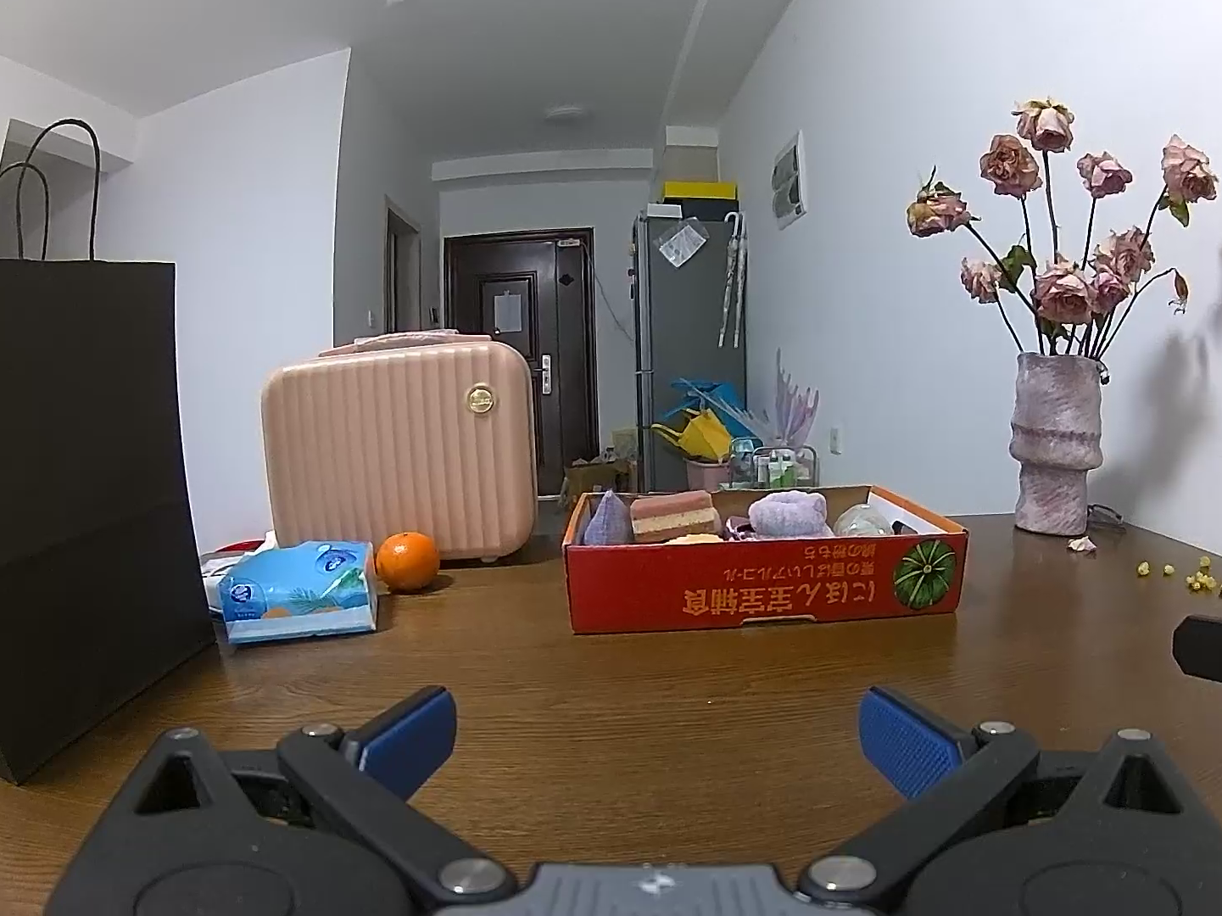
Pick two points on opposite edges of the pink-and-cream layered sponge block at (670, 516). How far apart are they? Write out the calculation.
Physical size: about 7.2 cm
Edges: (632, 522), (716, 510)
Apparent size = sqrt((716 - 632)^2 + (522 - 510)^2) = 85 px
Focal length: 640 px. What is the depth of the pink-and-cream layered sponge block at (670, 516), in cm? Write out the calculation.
Distance = focal length * physical size / apparent size = 640 * 7.2 / 85 = 54.2 cm
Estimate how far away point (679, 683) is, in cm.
40.2
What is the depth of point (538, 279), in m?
4.554
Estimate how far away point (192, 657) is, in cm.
41.6
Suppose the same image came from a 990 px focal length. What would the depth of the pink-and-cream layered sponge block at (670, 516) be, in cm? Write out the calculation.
Distance = focal length * physical size / apparent size = 990 * 7.2 / 85 = 83.9 cm
